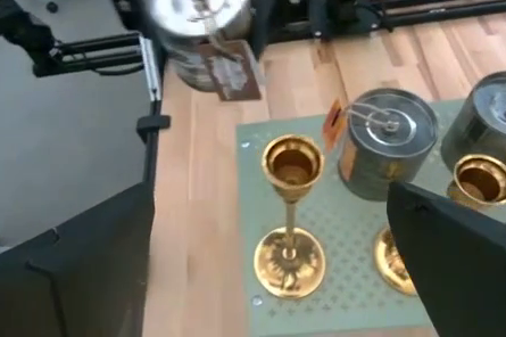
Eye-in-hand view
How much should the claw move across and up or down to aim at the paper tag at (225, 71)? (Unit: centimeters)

Go 2.1 centimeters left and 0.2 centimeters up.

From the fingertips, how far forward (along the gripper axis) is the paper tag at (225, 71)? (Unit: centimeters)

Close to 18.7 centimeters.

